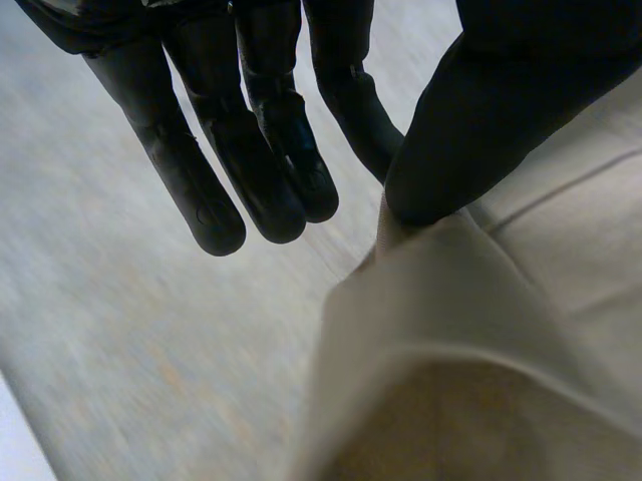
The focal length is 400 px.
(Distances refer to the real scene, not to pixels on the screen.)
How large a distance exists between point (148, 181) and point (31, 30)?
0.493 metres

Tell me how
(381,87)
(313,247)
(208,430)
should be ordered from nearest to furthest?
(208,430), (313,247), (381,87)

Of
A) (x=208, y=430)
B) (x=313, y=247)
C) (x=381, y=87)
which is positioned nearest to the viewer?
(x=208, y=430)

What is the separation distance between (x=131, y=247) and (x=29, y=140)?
13.27 inches

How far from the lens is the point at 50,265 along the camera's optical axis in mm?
730

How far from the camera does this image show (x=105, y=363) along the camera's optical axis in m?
0.678

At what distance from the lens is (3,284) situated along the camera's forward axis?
2.343ft

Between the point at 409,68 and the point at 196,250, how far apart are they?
0.638 m

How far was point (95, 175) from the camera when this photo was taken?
79.2 centimetres

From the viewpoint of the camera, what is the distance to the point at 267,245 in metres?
0.761

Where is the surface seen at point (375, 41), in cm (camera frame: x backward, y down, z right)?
(-94.0, -48.7, 12.9)

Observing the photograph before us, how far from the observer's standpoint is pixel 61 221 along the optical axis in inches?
29.85

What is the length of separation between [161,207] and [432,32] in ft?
2.504

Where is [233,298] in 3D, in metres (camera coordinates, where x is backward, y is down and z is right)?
(-0.723, 0.100, -0.163)

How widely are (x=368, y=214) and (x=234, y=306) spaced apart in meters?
0.315

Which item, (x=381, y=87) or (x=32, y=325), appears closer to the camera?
(x=32, y=325)

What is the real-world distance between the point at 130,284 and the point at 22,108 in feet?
1.563

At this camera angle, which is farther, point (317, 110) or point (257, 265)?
point (317, 110)

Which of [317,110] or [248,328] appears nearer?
[248,328]

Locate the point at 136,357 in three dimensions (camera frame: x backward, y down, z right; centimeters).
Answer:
(-68.4, 19.8, -32.3)

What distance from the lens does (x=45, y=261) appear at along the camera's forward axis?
732 mm

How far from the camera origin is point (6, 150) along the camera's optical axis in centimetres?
80.3

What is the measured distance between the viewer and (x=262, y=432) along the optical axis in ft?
2.146
